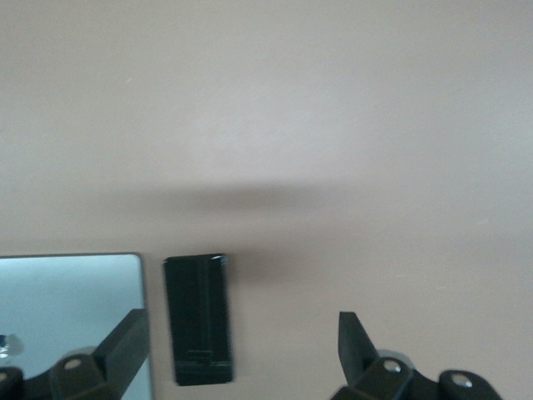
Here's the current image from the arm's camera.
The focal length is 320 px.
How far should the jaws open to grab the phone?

6.9 cm

